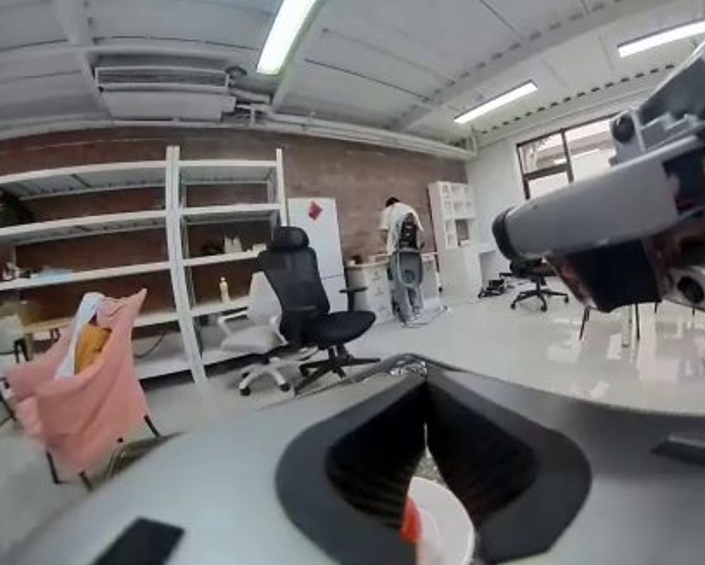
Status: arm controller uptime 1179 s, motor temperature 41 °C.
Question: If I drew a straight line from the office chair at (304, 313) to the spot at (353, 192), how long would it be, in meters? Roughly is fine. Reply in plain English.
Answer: The segment joining the office chair at (304, 313) and the spot at (353, 192) has a length of 2.1m.

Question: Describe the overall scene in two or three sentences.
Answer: This is a bright indoor workspace with a brick back wall, white shelving and long ceiling lights. Several chairs stand on the glossy pale floor, and a person is standing near the back of the room. In the foreground, dark gripper fingers are positioned over a grey surface, with a robotic arm at the right.

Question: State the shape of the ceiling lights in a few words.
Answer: Long, thin rectangles

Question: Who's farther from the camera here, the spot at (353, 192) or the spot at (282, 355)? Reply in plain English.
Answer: In this photo, of the spot at (353, 192) and the spot at (282, 355), the more distant one is the spot at (353, 192).

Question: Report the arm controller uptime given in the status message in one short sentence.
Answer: The arm controller uptime is 1179 s.

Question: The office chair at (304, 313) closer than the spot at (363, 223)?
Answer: Yes

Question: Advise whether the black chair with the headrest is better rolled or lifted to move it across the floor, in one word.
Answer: Rolled

